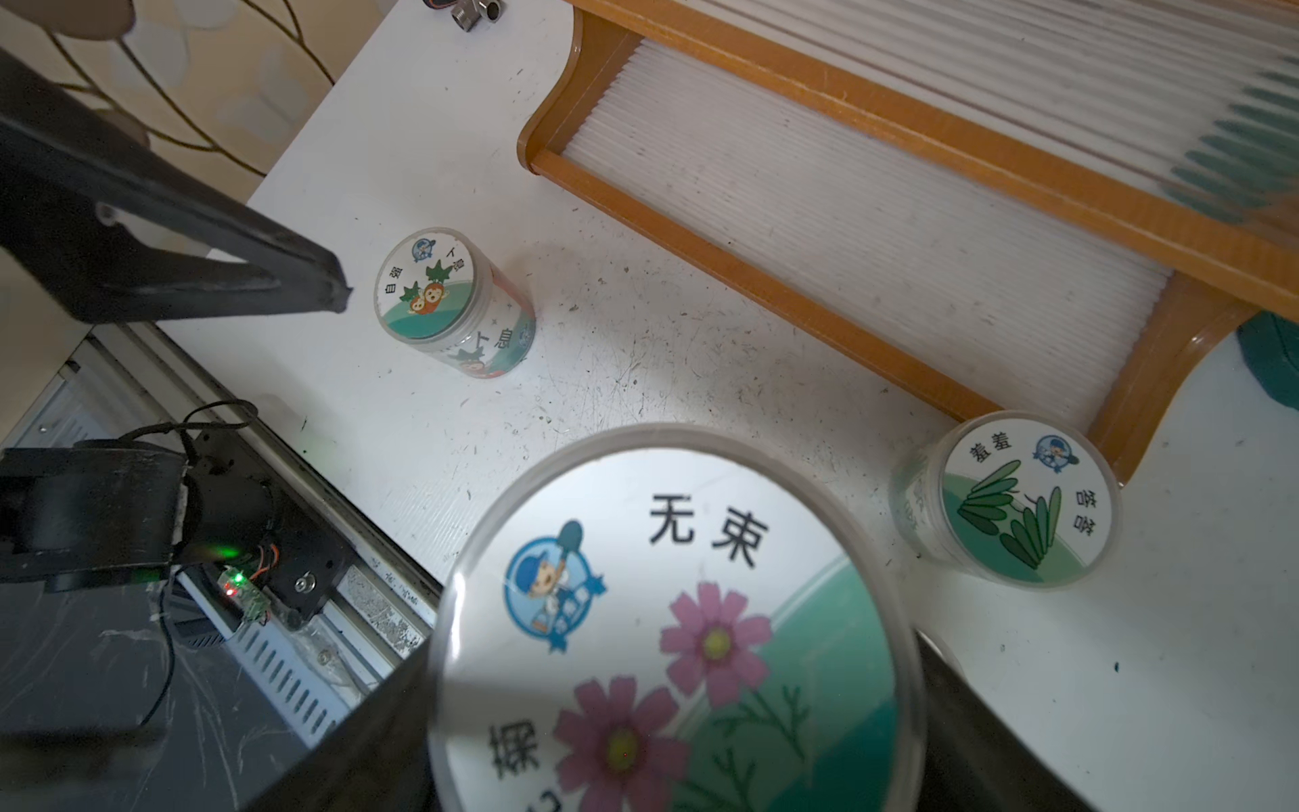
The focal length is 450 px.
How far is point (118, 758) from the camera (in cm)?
36.8
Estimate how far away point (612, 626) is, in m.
0.075
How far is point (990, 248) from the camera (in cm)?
34.2
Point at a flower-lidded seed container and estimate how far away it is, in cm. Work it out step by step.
Location: (674, 655)
Edges: (439, 619), (903, 619)
Apparent size = 903 − 439 = 464 px
Physical size ≈ 7.7 cm
Distance = focal length × physical size ÷ apparent size = 450 × 7.7 ÷ 464 = 7.5 cm
